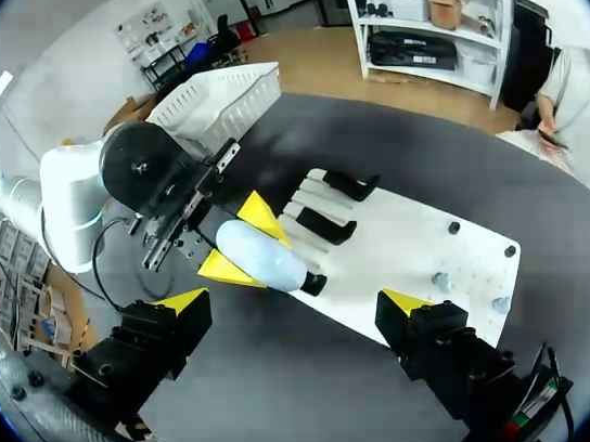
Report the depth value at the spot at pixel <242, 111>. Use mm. approximately 386 mm
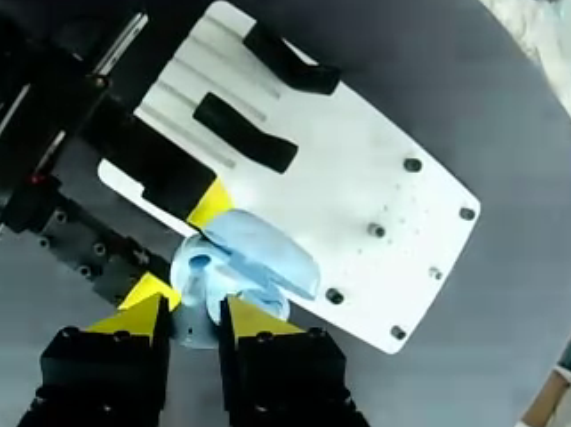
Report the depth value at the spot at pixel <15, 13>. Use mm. approximately 203 mm
